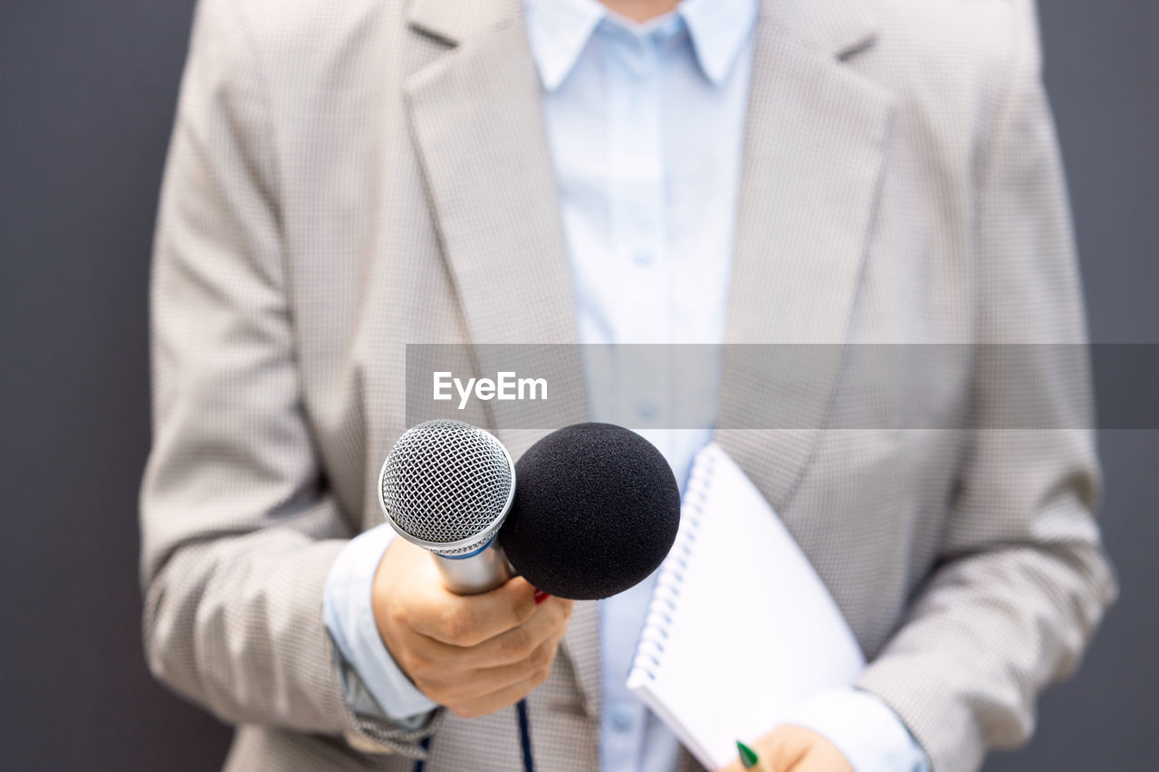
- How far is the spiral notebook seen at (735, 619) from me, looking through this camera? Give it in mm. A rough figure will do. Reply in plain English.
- Maybe 847 mm.
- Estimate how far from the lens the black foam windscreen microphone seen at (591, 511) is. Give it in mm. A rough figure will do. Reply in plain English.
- Close to 608 mm.
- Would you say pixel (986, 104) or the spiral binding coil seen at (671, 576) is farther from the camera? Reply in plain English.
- It would be pixel (986, 104).
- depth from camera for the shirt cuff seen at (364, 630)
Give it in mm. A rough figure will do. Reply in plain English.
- That's 793 mm.
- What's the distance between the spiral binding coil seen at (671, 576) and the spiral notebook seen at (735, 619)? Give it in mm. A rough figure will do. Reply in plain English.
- The distance is about 53 mm.
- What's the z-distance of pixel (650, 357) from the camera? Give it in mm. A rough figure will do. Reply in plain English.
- About 921 mm from the camera.
